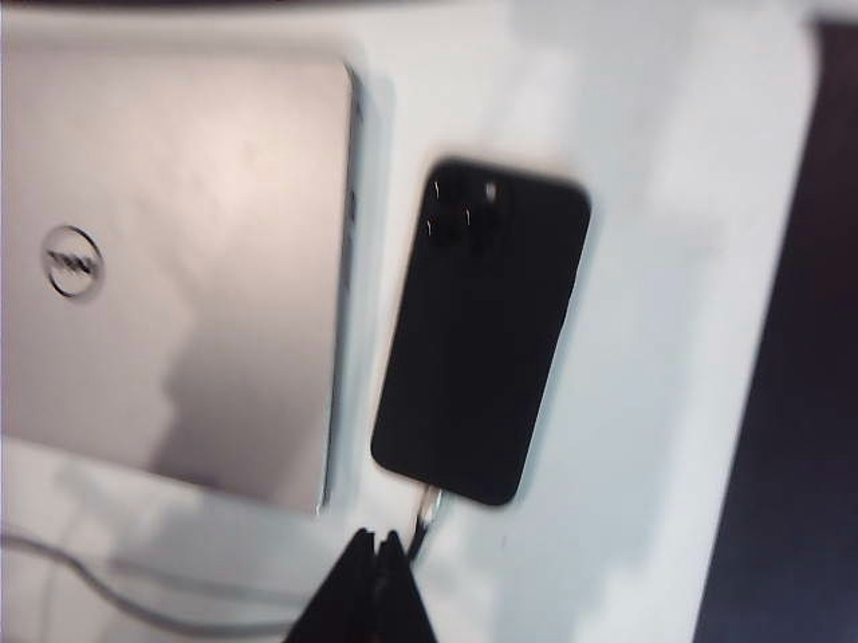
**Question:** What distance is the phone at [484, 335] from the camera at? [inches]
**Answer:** 11.6 in

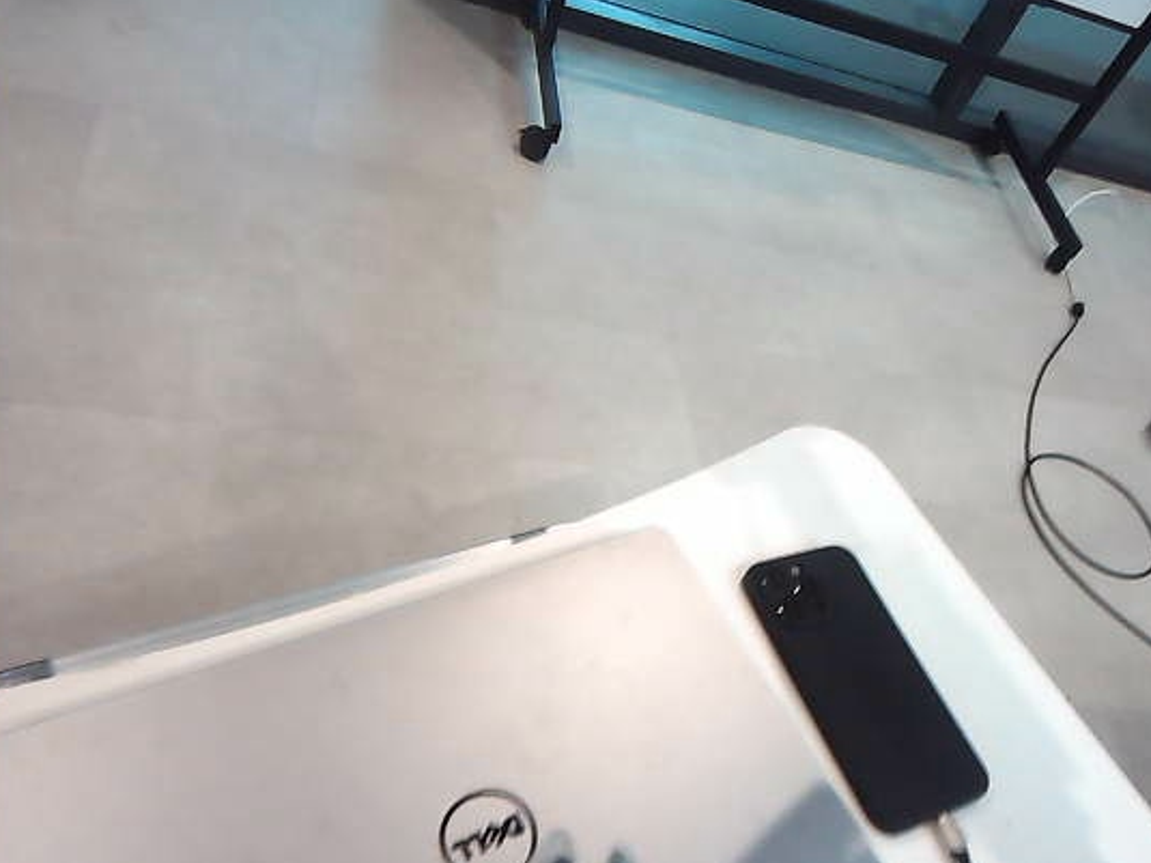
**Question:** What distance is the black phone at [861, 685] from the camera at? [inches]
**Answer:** 20.9 in

